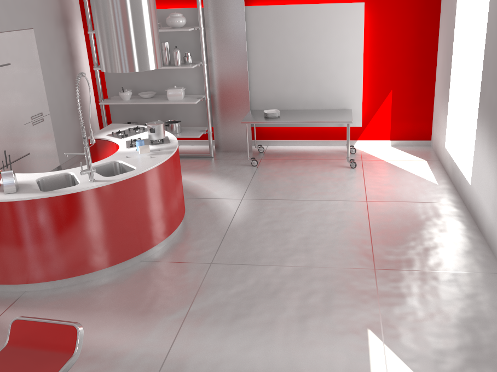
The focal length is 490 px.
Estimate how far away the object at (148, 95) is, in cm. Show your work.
Endpoints: (137, 94), (156, 92)
True size ≈ 28.0 cm
Size in pixels = √((156 − 137)² + (94 − 92)²) = 19 px
Distance = focal length × true size ÷ size in pixels = 490 × 28.0 ÷ 19 = 722.1 cm
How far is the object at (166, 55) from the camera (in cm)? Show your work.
Endpoints: (164, 41), (166, 66)
True size ≈ 34.8 cm
Size in pixels = √((166 − 164)² + (66 − 41)²) = 25 px
Distance = focal length × true size ÷ size in pixels = 490 × 34.8 ÷ 25 = 682.1 cm
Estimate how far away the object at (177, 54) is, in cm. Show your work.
Endpoints: (176, 45), (178, 66)
True size ≈ 29.1 cm
Size in pixels = √((178 − 176)² + (66 − 45)²) = 21 px
Distance = focal length × true size ÷ size in pixels = 490 × 29.1 ÷ 21 = 679.0 cm
